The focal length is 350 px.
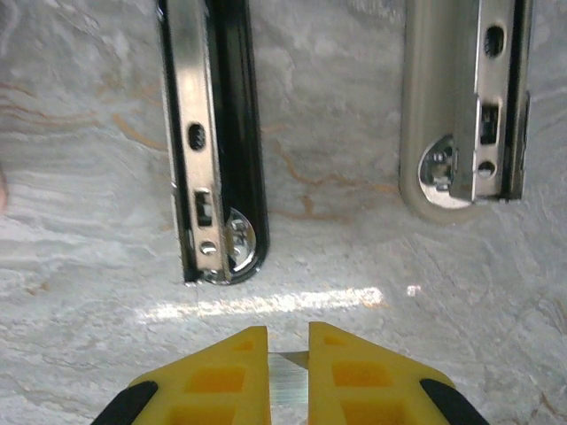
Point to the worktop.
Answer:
(353, 284)

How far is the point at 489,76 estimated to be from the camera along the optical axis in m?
0.101

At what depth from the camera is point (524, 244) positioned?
0.459ft

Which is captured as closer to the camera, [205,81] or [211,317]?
[205,81]

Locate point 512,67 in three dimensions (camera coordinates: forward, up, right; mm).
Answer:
(100, 42, 67)

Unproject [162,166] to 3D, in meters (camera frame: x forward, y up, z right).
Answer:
(0.143, 0.019, -0.051)

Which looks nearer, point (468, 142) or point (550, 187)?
point (468, 142)

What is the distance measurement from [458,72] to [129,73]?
12.1cm

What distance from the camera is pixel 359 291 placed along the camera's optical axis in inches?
5.89

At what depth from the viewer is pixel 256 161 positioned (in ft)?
0.436

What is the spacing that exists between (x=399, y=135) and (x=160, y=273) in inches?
4.60

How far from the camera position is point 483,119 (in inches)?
4.14

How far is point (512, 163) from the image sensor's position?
101mm

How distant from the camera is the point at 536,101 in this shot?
12.8 cm

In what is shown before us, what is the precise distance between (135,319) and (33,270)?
52 millimetres

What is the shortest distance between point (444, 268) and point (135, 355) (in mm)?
147

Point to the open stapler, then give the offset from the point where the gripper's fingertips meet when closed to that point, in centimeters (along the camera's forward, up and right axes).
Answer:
[214, 133], offset (1.7, 6.1, -2.3)

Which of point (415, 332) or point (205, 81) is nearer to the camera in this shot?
point (205, 81)

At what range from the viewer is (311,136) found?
0.136 m
